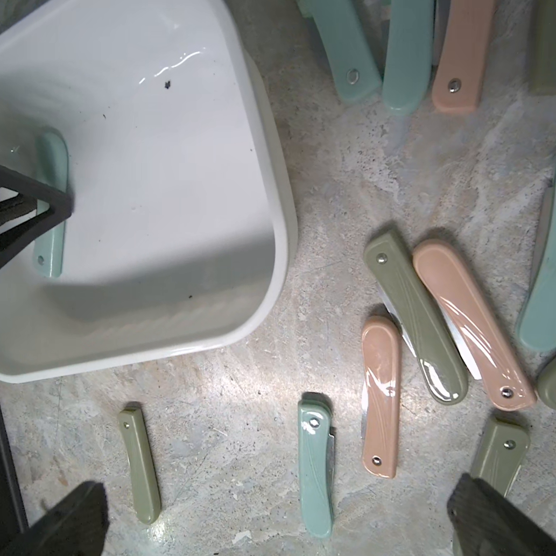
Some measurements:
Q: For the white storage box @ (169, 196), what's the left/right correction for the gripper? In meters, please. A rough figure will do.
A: 0.07 m left.
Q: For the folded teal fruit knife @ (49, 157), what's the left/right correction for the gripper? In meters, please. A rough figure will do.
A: 0.15 m left.
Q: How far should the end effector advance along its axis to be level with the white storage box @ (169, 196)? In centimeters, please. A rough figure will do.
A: 17 cm.
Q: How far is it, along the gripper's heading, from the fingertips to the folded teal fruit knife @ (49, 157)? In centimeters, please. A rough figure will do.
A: 20 cm.
